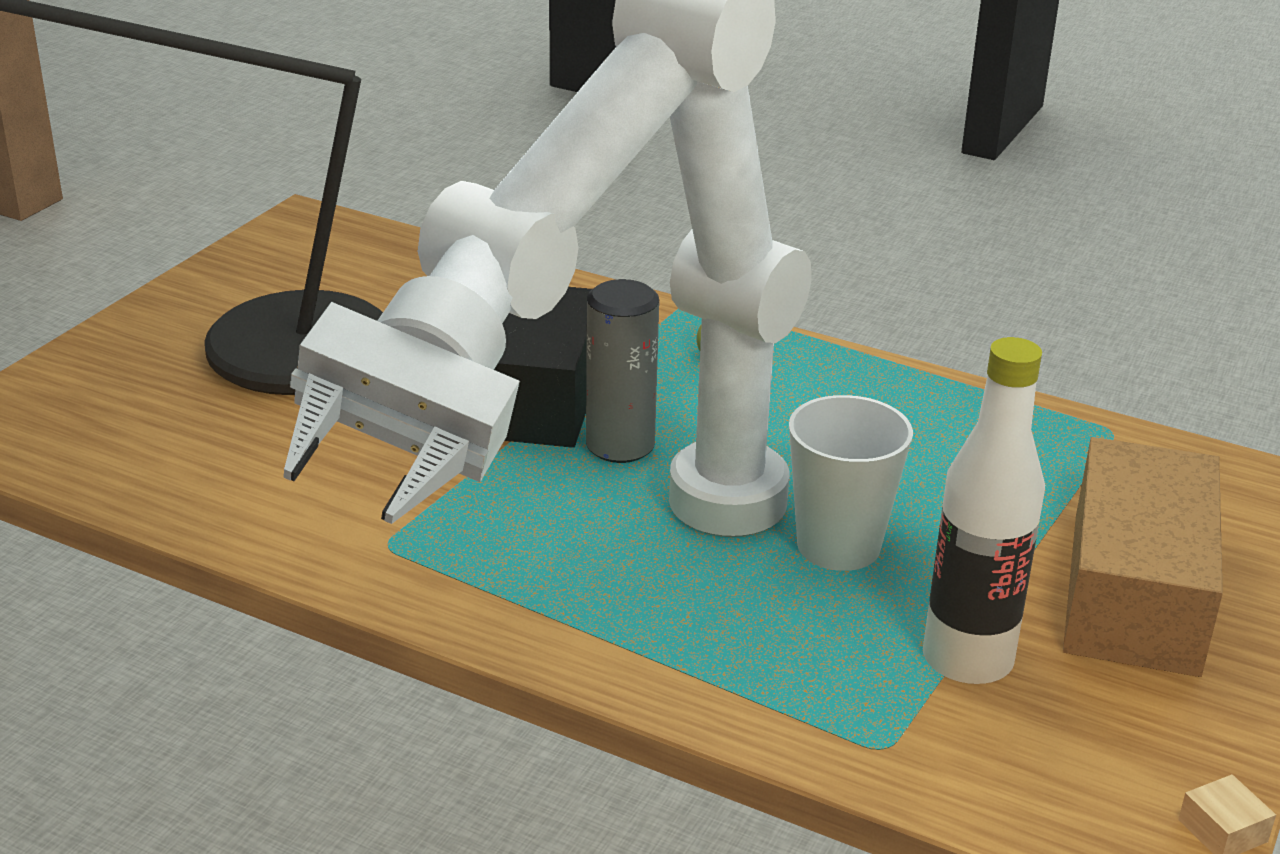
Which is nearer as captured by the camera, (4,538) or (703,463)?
(703,463)

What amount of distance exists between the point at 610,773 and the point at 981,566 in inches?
51.51

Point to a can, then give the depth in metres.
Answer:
(621, 370), 1.295 metres

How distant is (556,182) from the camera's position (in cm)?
104.0

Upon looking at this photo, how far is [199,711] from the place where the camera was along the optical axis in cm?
240.2

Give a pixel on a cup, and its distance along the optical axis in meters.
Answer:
[843, 487], 1.187 meters

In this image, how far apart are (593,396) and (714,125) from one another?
0.31 m

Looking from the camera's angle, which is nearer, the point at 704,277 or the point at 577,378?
the point at 704,277

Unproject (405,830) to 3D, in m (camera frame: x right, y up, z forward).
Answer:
(-0.295, -0.508, 2.224)

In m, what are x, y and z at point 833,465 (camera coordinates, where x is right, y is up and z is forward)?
(0.129, -0.026, 1.177)

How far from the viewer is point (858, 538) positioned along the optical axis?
121.7cm

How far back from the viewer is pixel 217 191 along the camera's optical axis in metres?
3.79

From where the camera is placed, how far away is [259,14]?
15.487 ft

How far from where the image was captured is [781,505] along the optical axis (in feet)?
4.17

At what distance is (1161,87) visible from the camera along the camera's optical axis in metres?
4.42

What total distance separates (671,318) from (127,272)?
2.20 metres

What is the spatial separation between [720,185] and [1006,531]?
0.909 feet

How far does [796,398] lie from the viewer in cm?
142.9

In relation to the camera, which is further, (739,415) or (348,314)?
(739,415)
